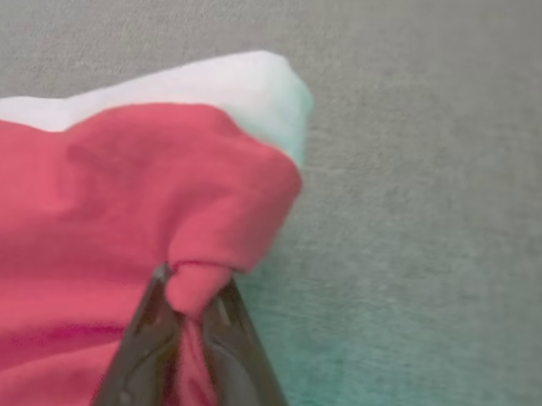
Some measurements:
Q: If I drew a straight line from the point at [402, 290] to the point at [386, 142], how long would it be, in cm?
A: About 5.9 cm apart.
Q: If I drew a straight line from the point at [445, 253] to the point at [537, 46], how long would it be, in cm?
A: About 12.0 cm apart.
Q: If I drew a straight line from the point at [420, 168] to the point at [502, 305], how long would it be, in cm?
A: About 5.3 cm apart.
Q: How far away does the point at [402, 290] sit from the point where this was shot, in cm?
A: Around 13.6 cm.
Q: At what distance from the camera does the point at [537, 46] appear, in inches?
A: Roughly 8.1 in.
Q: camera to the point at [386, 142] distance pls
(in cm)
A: Maybe 16.9 cm.
